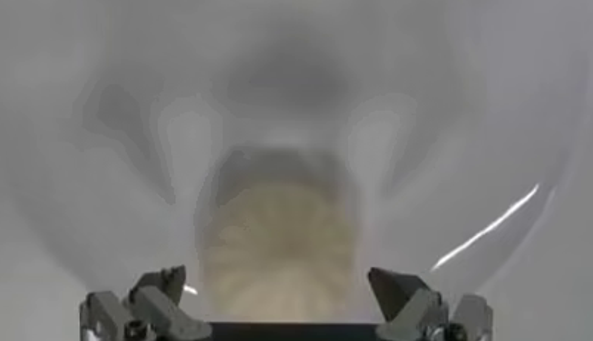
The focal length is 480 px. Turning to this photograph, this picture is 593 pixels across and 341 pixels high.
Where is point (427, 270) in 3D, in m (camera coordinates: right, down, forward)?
(0.076, 0.059, 0.291)

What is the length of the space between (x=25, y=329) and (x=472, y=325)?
238 millimetres

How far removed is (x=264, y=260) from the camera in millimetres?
266

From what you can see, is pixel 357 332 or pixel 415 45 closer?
pixel 357 332

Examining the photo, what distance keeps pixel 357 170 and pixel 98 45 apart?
6.25 inches

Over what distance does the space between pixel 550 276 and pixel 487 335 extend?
17.7 cm

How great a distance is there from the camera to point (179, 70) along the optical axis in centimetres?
25.9

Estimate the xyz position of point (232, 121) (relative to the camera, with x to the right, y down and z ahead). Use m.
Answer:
(-0.036, -0.027, 0.267)

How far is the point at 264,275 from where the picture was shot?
0.27m

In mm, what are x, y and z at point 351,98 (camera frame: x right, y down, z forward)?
(31, -41, 276)

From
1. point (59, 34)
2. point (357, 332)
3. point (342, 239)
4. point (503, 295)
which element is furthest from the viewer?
point (503, 295)

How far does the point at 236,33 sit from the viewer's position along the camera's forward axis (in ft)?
0.86

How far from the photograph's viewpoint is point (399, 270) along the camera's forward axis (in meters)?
0.29

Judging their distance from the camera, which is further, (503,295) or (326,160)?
(503,295)

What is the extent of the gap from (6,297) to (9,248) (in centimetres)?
2.8

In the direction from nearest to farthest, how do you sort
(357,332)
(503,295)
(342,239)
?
(357,332) < (342,239) < (503,295)

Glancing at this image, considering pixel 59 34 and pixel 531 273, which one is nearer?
pixel 59 34

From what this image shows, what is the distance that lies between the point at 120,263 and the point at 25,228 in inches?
2.22

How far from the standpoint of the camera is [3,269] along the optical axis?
0.846 feet

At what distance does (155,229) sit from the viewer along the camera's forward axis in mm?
266

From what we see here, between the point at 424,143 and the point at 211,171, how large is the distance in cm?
12.3

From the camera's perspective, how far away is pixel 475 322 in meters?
0.16

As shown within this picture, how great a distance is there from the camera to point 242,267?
10.44 inches
